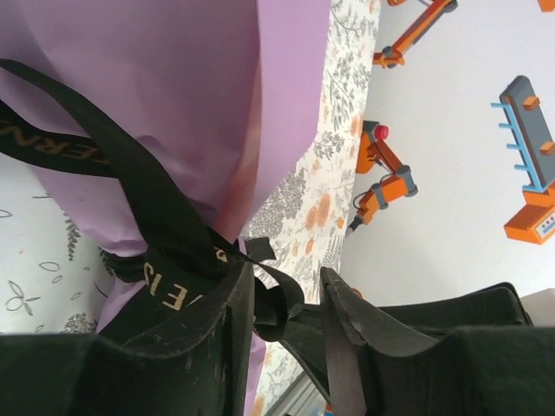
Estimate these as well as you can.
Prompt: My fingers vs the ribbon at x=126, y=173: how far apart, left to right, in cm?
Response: Estimate: 5.8 cm left.

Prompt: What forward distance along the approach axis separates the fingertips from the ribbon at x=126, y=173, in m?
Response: Estimated 0.017 m.

